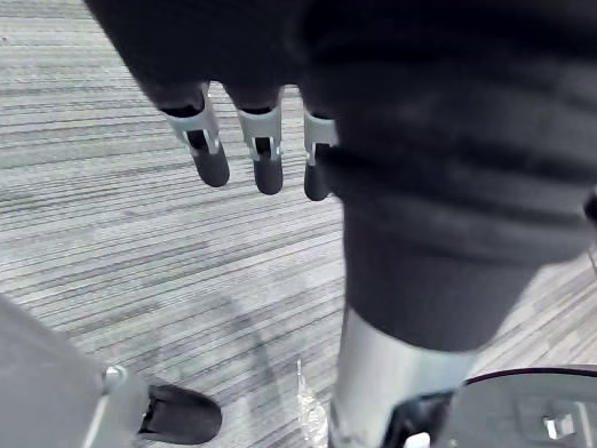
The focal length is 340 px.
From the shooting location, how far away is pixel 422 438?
0.088 metres

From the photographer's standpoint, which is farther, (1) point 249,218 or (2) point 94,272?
(1) point 249,218

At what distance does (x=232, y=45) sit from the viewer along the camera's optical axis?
6.4 centimetres

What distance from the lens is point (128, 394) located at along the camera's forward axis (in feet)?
1.017

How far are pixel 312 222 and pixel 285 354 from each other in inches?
9.16

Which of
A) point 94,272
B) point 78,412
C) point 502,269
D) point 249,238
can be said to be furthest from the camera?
point 249,238

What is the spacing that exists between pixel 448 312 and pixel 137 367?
501 mm

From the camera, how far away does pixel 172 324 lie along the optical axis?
487 millimetres

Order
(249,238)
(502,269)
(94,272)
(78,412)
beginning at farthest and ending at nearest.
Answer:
1. (249,238)
2. (94,272)
3. (78,412)
4. (502,269)

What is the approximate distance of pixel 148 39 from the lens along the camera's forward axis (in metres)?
0.066

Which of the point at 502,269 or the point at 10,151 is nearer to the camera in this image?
the point at 502,269

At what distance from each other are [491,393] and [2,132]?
0.618 meters

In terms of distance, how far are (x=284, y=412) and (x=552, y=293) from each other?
30.87 inches

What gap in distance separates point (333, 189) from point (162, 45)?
0.135 feet

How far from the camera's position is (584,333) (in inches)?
34.67

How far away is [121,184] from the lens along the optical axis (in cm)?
50.9

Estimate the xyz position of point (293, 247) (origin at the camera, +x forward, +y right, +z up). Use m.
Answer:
(0.593, -0.009, -0.041)

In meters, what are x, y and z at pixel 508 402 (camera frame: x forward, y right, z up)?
(0.216, 0.140, -0.119)

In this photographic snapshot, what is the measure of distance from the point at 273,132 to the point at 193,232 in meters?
0.420

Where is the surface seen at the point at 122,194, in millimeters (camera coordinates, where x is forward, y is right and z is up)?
(506, -249, 40)

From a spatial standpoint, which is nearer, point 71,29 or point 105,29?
point 105,29

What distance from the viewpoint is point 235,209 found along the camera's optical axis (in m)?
0.567

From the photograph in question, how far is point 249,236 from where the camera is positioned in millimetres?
566
